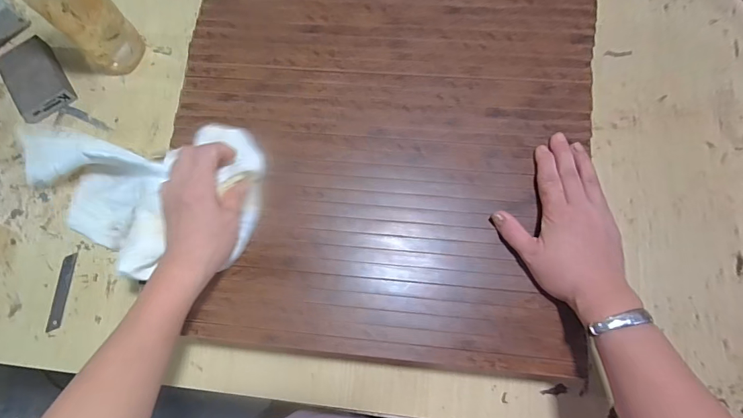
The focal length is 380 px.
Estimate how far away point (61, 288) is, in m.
0.48
